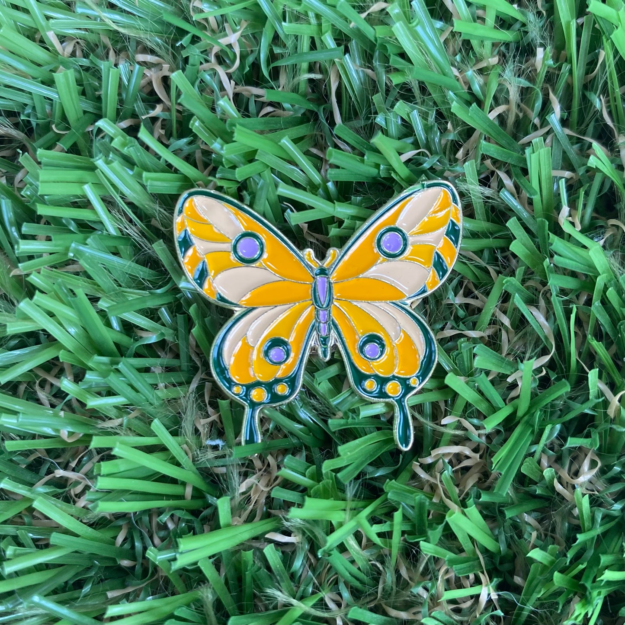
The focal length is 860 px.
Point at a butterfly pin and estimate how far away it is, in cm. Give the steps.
Pixel: (322, 298)
Opposite edges: (209, 298), (439, 286)
Span in pixels = √((439 − 209)² + (298 − 286)²) = 230 px
True span ≈ 3.2 cm
Depth = focal length × true span ÷ span in pixels = 860 × 3.2 ÷ 230 = 12.0 cm
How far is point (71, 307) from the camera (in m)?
0.117
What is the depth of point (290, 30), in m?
0.119
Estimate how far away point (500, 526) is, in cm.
11.8
